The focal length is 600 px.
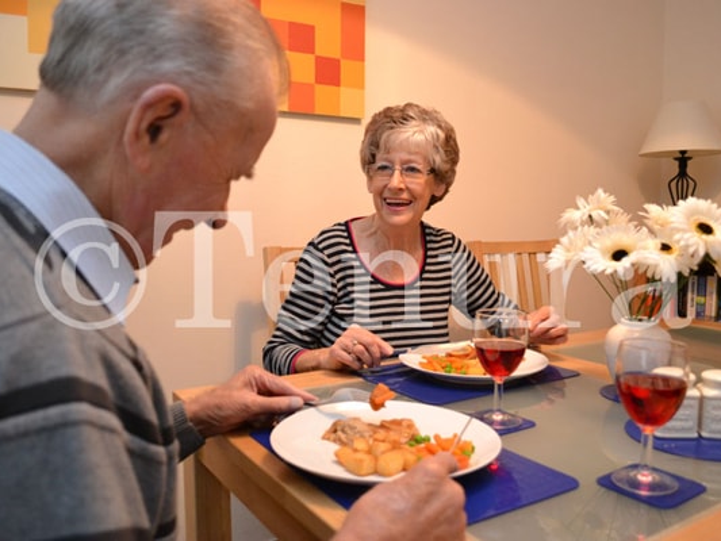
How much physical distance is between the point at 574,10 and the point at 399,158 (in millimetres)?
1888

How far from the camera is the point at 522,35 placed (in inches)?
112

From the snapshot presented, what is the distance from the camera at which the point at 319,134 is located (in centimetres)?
228

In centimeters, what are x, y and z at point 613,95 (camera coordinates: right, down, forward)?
(137, -95, 325)

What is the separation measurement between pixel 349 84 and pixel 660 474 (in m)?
1.85

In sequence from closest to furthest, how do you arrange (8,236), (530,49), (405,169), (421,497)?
1. (8,236)
2. (421,497)
3. (405,169)
4. (530,49)

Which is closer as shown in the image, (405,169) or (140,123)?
(140,123)

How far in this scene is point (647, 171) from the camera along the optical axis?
3465 millimetres

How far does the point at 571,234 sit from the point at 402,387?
1.39 feet

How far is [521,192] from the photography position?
9.60ft

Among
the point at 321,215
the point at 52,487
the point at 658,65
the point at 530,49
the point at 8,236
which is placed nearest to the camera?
the point at 52,487

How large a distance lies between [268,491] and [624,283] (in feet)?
2.36

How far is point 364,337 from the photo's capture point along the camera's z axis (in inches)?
47.9

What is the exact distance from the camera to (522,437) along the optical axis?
900 millimetres

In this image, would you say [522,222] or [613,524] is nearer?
[613,524]

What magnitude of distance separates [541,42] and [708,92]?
1.11 meters

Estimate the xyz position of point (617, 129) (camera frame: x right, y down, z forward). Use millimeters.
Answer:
(1405, -773, 3288)

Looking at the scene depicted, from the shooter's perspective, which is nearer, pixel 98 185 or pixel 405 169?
pixel 98 185

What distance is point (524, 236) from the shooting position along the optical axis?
2958mm

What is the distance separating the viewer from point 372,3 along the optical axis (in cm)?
236

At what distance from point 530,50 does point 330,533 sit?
2.74 meters

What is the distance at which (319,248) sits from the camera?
171 cm

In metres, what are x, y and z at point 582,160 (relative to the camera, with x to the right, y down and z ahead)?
(1.16, -0.58, 3.15)
